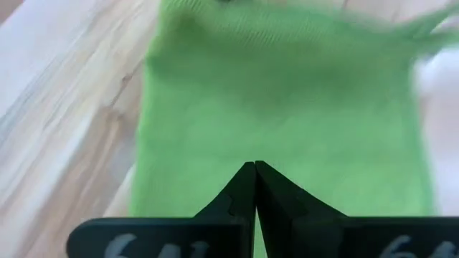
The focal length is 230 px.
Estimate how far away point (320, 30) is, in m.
0.19
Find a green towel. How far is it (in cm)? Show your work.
Position in the image: (277, 86)
Opposite edges: (142, 107), (416, 115)
Size in the image = sqrt((416 - 142)^2 + (115 - 107)^2) = 274 px
Actual size: about 20.2 cm
Distance from the camera = focal length * actual size / size in the image = 230 * 20.2 / 274 = 17.0 cm
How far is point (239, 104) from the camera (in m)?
0.16
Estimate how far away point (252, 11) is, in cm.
18.2
